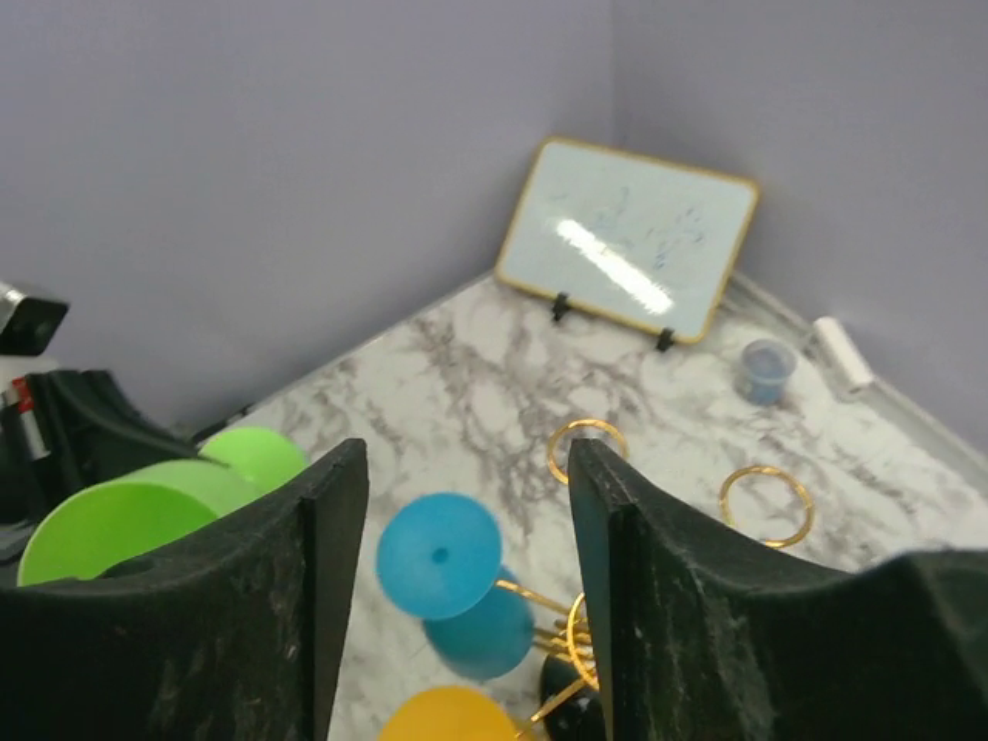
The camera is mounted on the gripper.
To reach the green bowl at [142, 510], the hand has to go left.
The gripper's remaining advance to be level with the green bowl at [142, 510] is 2.8 centimeters.
